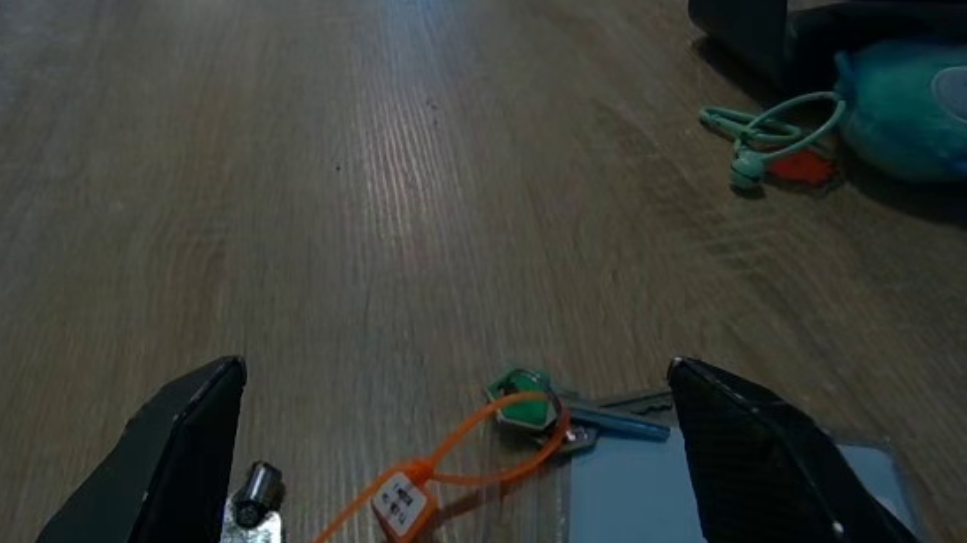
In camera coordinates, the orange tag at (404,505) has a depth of 7 inches.
